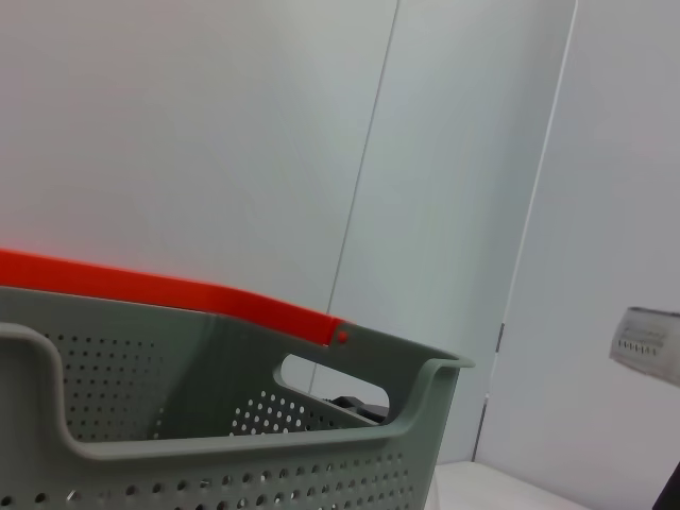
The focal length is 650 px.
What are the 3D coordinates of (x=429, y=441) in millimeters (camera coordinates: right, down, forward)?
(55, 103, 368)

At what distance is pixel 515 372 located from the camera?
0.955m

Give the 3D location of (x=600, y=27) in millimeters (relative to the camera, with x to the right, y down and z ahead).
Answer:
(393, -342, 960)

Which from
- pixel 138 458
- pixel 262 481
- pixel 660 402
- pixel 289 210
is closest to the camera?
pixel 138 458

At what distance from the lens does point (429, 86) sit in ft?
2.442

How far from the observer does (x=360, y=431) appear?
1.011 ft

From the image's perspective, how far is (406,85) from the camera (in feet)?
2.336

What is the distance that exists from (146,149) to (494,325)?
625mm

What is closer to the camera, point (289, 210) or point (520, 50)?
point (289, 210)

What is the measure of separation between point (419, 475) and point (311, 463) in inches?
4.09

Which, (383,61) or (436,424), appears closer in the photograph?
(436,424)

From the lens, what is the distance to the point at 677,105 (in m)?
0.880

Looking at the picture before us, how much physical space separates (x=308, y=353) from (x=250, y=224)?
0.141 meters

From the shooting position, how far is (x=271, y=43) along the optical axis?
0.564 metres

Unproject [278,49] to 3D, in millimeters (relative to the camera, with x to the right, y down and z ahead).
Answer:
(-48, -185, 571)

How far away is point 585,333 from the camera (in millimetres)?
905

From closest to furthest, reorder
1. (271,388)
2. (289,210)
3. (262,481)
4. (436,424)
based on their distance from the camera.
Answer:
(262,481)
(436,424)
(271,388)
(289,210)

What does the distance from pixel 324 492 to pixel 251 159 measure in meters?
0.339

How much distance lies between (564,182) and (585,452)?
0.381 m

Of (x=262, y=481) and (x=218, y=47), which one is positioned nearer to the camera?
(x=262, y=481)

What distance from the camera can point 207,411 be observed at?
0.530 metres

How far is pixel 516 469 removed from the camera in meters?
0.933

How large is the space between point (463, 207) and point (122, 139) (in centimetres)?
48.6
